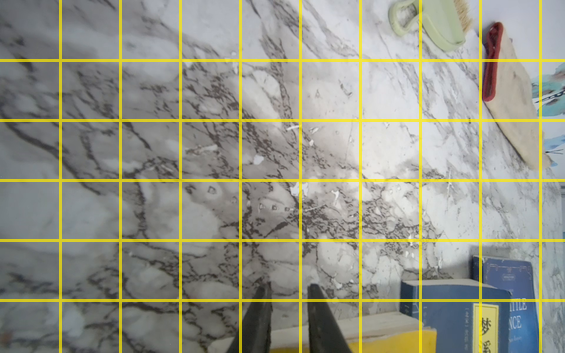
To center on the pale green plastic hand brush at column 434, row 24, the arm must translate right.
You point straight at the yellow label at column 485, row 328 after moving 16.2 cm right and 8.4 cm down.
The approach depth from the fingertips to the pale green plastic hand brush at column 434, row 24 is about 18.5 cm.
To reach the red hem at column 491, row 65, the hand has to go right.
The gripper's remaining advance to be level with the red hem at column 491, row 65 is 25.8 cm.
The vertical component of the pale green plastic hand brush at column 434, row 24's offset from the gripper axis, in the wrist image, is 12.9 cm up.
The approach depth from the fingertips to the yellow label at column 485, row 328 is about 2.9 cm.
